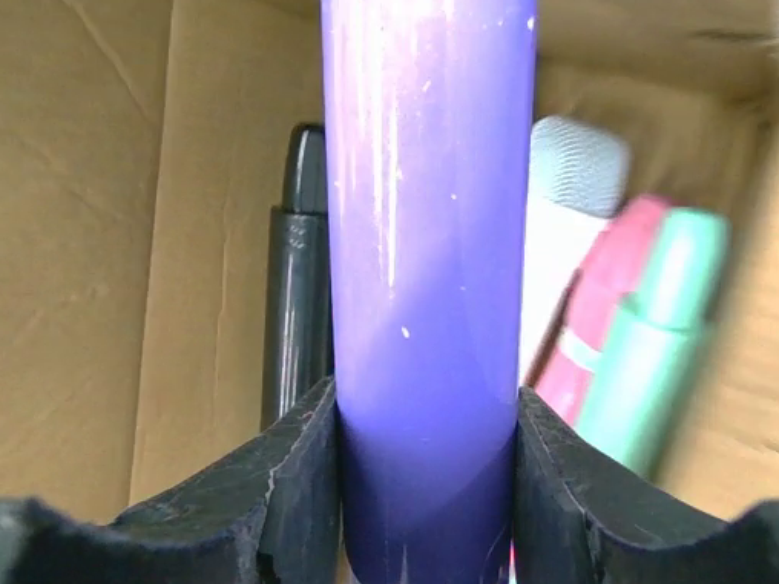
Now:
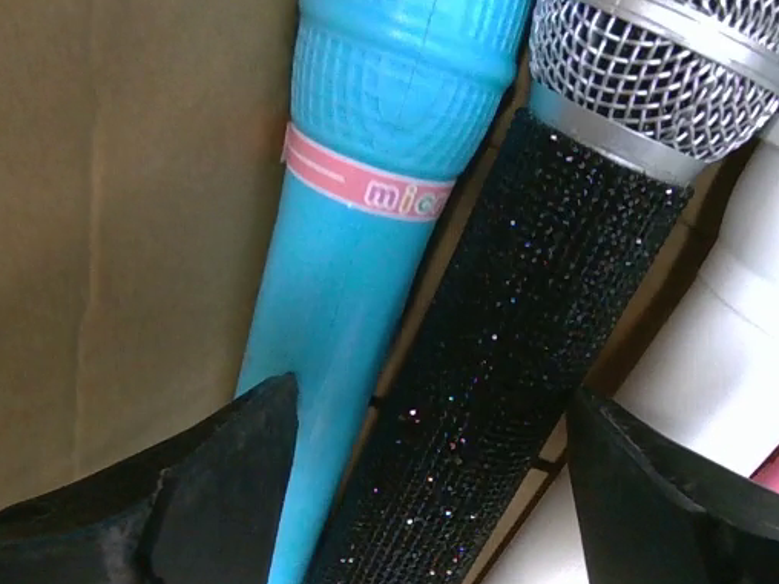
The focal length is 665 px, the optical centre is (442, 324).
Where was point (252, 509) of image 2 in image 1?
on the gripper
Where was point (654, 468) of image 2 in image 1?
on the gripper
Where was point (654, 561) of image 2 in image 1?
on the gripper
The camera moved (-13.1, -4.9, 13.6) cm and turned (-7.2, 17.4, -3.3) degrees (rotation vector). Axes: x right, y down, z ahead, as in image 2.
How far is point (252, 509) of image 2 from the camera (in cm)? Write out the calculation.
Same point in image 1: it moves with the camera, so can't triangulate
Depth ≈ 11.7 cm
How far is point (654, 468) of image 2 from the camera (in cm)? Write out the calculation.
Same point in image 1: it moves with the camera, so can't triangulate
Depth ≈ 9.4 cm
